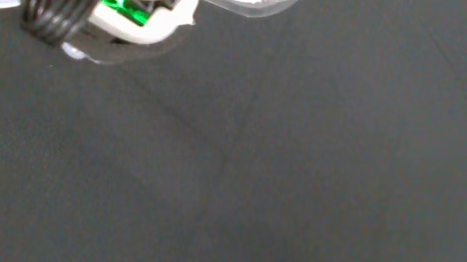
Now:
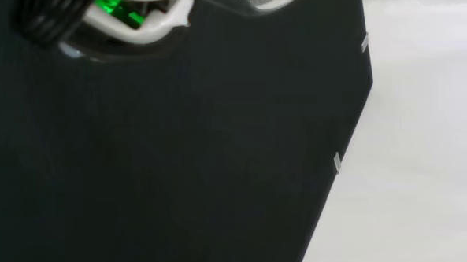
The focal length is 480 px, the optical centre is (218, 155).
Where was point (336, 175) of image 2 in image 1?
out of view
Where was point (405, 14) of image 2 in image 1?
out of view
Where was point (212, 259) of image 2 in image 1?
[387, 251]
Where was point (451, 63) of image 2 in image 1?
out of view
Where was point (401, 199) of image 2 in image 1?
out of view
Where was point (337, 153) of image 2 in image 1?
out of view
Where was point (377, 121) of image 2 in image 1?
out of view
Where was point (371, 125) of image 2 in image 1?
out of view
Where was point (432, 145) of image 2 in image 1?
out of view
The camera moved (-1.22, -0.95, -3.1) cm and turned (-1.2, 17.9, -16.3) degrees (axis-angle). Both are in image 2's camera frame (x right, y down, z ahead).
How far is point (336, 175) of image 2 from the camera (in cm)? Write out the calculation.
In image 1: out of view, so can't triangulate
Estimated depth ≈ 95.4 cm
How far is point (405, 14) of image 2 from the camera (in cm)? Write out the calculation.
In image 1: out of view, so can't triangulate
Estimated depth ≈ 122.6 cm
